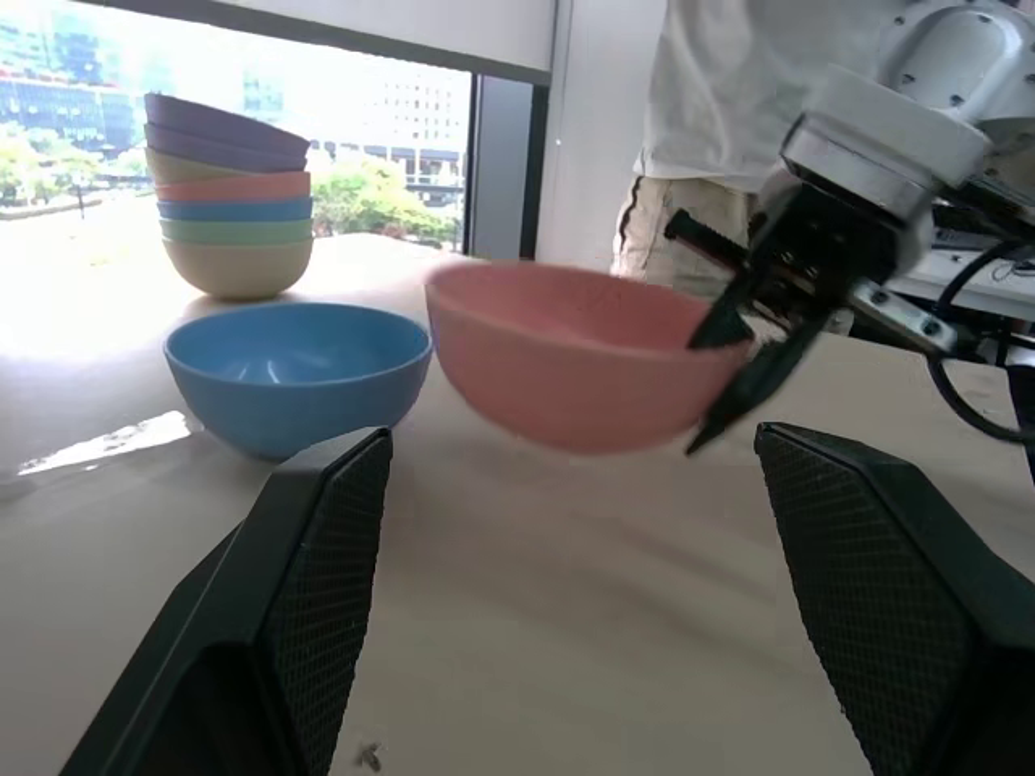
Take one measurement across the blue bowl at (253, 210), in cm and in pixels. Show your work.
Physical span ≈ 12.4 cm
Edge pixels: (161, 214), (311, 208)
Span in the image = √((311 - 161)² + (214 - 208)²) = 150 px
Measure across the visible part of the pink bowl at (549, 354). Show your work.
Physical span ≈ 11.6 cm
Edge pixels: (432, 328), (719, 392)
Span in the image = √((719 - 432)² + (392 - 328)²) = 294 px
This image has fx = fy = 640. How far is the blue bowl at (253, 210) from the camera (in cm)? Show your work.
Depth = focal length · physical span / span in the image = 640 · 12.4 / 150 = 52.9 cm
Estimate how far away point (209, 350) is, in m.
0.357
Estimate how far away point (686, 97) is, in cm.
90.4
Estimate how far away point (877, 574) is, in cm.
7.1
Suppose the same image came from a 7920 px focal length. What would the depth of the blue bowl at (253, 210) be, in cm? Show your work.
Depth = focal length · physical span / span in the image = 7920 · 12.4 / 150 = 654.7 cm
